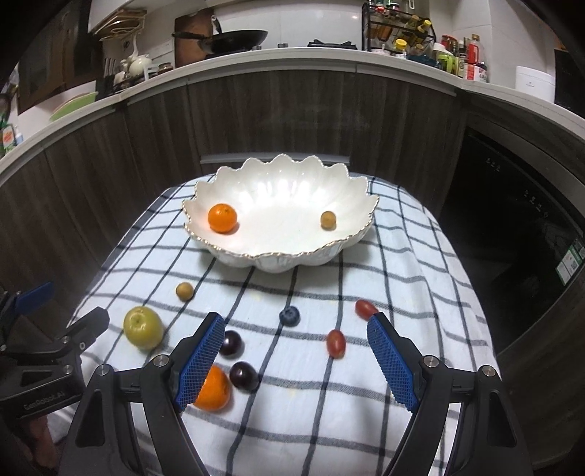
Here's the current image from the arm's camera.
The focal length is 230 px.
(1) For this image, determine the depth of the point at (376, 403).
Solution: approximately 16.3 centimetres
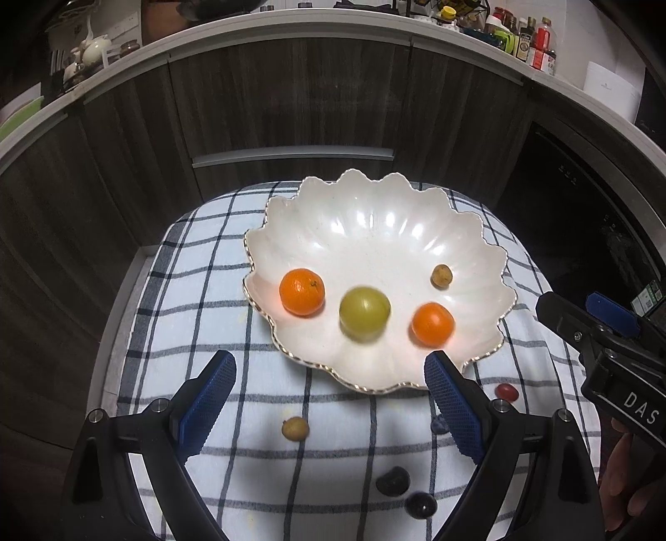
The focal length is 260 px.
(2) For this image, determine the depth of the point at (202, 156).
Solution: approximately 60.4 centimetres
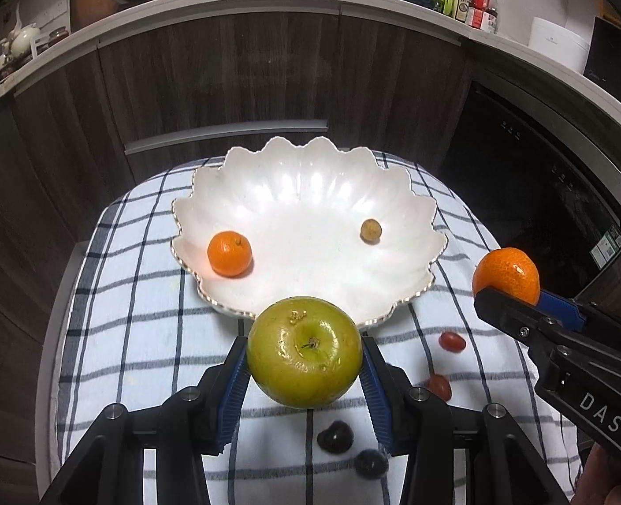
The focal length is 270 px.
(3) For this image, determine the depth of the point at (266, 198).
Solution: approximately 35.4 centimetres
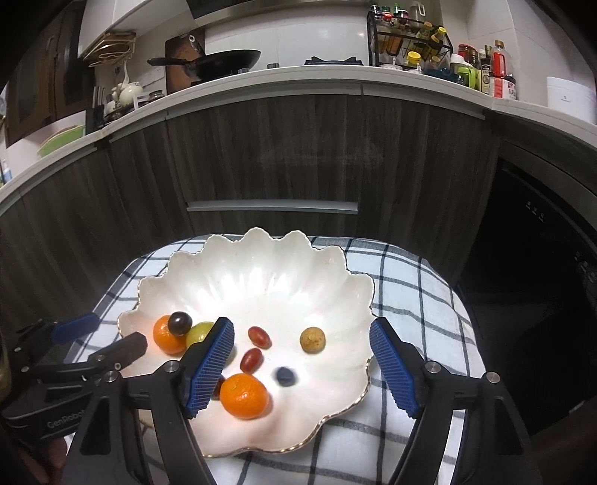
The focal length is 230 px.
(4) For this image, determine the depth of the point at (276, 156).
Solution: approximately 59.2 centimetres
